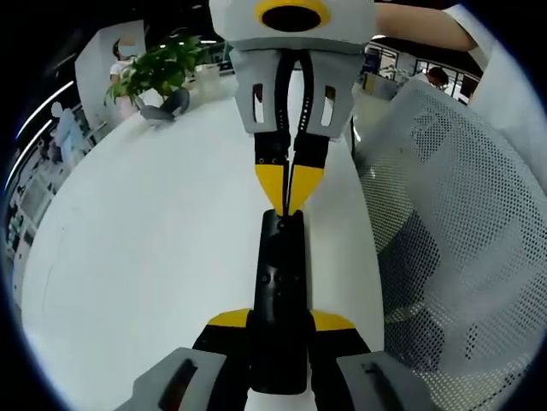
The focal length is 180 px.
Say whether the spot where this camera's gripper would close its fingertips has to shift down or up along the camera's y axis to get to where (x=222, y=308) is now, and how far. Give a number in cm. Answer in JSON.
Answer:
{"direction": "down", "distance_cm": 2.0}

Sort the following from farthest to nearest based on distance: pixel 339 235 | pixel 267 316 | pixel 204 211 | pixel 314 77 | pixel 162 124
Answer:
pixel 162 124, pixel 204 211, pixel 339 235, pixel 267 316, pixel 314 77

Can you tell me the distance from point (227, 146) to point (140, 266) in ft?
0.731

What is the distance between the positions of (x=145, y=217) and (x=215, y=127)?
248 mm

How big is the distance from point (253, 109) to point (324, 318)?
13.4cm

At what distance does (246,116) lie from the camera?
0.100 metres

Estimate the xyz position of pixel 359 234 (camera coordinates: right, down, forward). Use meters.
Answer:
(0.076, 0.013, 0.168)

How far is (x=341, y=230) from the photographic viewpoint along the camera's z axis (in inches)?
6.74

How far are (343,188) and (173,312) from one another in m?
0.222

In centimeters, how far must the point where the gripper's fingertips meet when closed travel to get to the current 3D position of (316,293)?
3.3

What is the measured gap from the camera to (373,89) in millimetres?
2931

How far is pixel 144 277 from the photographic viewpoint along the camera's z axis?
0.455ft

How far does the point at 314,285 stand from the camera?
0.140 m

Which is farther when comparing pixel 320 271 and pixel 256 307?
pixel 320 271

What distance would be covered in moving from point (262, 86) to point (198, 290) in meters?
0.162

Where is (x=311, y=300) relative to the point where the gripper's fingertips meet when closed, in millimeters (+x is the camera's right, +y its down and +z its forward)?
(25, 12, 8)

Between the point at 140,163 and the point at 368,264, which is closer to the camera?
the point at 368,264

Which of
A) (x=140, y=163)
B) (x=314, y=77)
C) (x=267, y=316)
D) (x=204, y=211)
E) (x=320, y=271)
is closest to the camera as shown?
(x=314, y=77)

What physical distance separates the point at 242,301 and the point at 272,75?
0.532 ft

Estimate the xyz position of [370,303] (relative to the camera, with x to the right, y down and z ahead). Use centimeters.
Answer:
(7.3, 6.9, 12.7)

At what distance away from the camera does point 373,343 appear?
105 millimetres

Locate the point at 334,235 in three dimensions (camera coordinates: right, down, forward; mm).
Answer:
(50, 14, 168)

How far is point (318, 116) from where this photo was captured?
9.7cm

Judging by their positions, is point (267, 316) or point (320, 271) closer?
point (267, 316)

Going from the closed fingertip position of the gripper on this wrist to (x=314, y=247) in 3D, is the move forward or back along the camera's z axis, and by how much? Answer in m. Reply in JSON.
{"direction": "forward", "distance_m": 0.037}

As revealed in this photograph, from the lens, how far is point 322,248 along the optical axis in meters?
0.160

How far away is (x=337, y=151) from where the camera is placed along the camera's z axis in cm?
25.8
